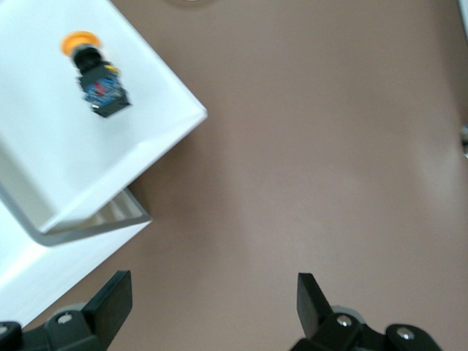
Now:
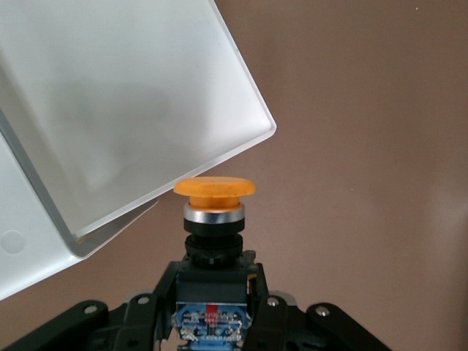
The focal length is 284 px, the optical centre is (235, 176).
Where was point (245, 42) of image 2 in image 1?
[197, 62]
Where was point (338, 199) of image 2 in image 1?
[320, 178]
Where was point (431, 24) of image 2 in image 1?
out of view
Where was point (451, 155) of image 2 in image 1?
[421, 107]
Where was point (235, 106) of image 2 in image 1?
[167, 102]
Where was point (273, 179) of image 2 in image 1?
[252, 174]
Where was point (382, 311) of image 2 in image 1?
[402, 281]
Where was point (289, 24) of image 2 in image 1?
[232, 36]
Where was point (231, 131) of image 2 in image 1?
[168, 124]
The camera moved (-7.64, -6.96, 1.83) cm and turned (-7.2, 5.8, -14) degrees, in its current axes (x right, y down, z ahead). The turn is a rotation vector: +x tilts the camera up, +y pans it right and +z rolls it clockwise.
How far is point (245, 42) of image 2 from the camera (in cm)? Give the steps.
In image 1: (197, 62)
Lens distortion: small
Corrected for the turn = (197, 62) rotated by (7.2, -5.8, 14) degrees = (200, 6)
Disparity in x = 200 − 245 = -45 px
Pixels from centre = 200 − 235 = -35 px
Depth = (focal length × move right − pixels from centre × move ahead) ÷ disparity = (284 × (-7.64) − (-35) × 1.83) ÷ (-45) = (-2169.76 − (-64.05)) ÷ (-45) = -2105.71 ÷ (-45) = 46.8 cm
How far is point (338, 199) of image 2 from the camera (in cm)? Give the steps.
In image 1: (320, 178)
Lens distortion: small
Corrected for the turn = (320, 178) rotated by (7.2, -5.8, 14) degrees = (291, 160)
Disparity in x = 291 − 338 = -47 px
Pixels from centre = 291 − 235 = 56 px
Depth = (focal length × move right − pixels from centre × move ahead) ÷ disparity = (284 × (-7.64) − 56 × 1.83) ÷ (-47) = (-2169.76 − 102.48) ÷ (-47) = -2272.24 ÷ (-47) = 48.3 cm
